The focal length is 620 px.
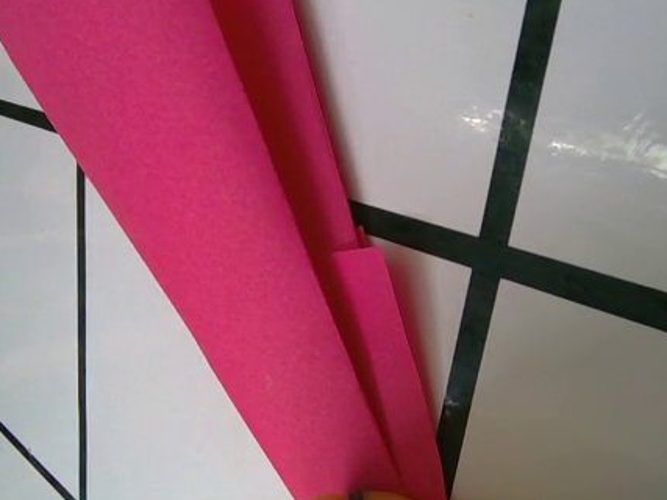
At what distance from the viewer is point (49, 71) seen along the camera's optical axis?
103 millimetres

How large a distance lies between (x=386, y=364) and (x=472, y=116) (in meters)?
0.033

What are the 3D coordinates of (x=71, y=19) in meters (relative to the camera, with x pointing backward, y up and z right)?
(-0.094, 0.034, -0.039)

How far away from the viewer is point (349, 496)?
0.085 meters

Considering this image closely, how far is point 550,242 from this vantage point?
69 millimetres

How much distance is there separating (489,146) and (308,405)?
0.143ft

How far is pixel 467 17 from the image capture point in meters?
0.073

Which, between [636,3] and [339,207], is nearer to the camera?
[636,3]

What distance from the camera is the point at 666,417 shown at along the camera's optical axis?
2.46 inches

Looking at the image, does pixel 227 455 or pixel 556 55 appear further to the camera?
pixel 227 455

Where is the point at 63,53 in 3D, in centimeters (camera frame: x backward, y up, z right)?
(-9.8, 3.0, -4.2)

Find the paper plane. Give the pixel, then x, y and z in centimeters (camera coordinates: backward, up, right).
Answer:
(192, 171), at (-8.9, 1.1, -2.0)

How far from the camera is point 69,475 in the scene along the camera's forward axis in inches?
6.48

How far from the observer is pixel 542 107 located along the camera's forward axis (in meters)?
0.068

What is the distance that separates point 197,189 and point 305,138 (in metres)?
0.017

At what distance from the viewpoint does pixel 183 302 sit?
10.0cm

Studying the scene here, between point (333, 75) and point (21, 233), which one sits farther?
point (21, 233)

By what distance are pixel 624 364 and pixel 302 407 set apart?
0.044 m
